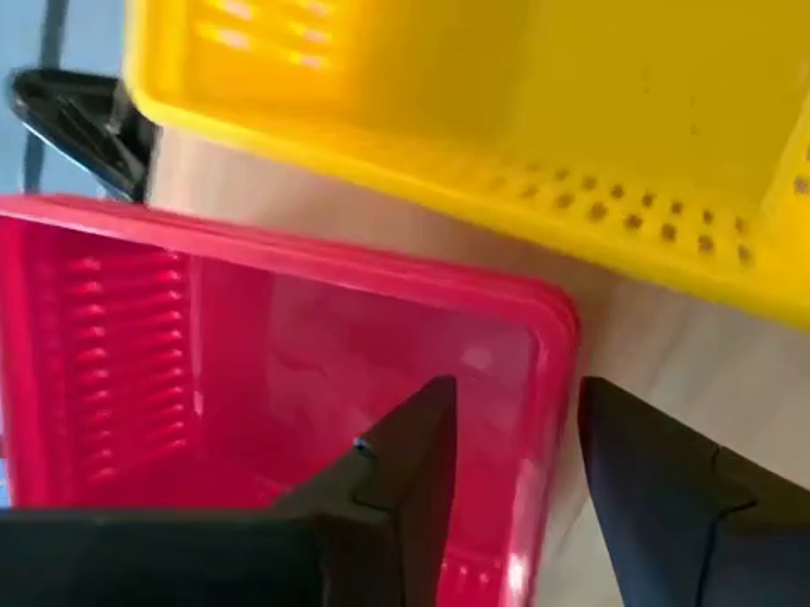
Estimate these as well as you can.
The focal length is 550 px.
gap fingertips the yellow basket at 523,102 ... 11cm.
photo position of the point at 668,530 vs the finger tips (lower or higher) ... Lower.
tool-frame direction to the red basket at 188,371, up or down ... Down.
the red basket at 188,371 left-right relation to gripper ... Left.
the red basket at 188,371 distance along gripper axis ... 10cm.
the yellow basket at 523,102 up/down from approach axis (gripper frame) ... 6cm up.
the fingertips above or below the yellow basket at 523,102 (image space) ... Below.
